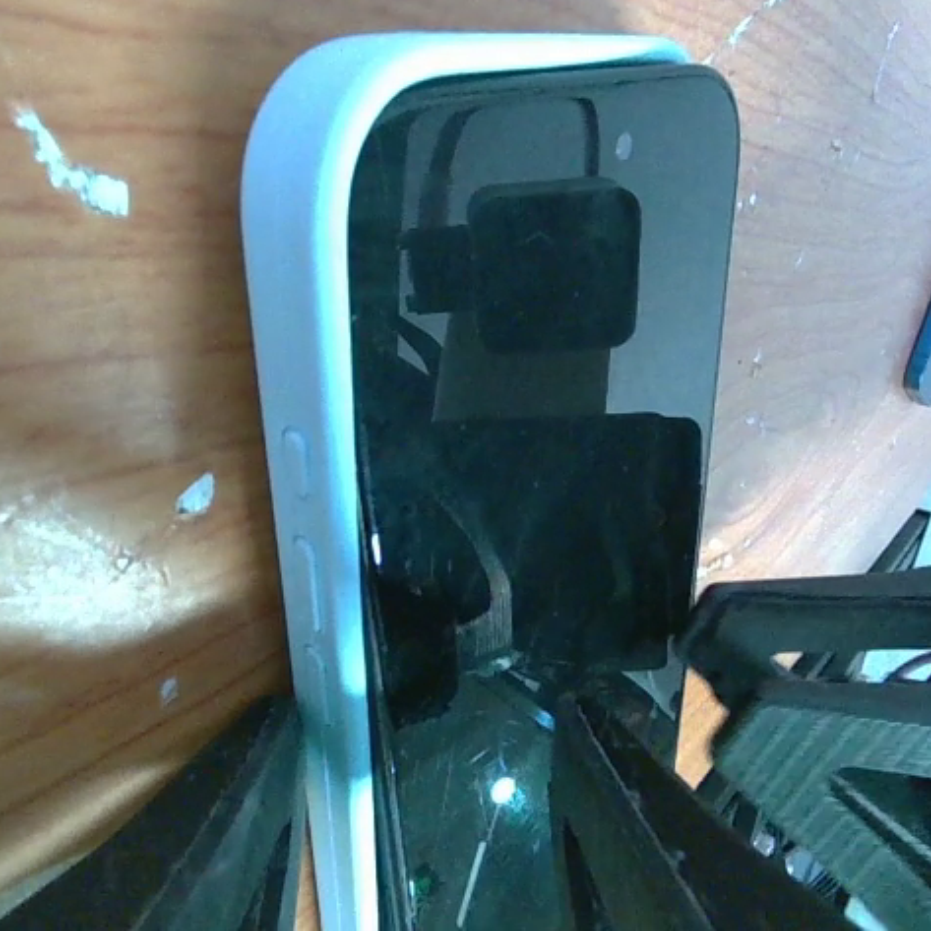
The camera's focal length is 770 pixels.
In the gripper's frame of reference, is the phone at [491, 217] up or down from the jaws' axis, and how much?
0.062 m up
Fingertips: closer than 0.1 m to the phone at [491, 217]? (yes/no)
yes
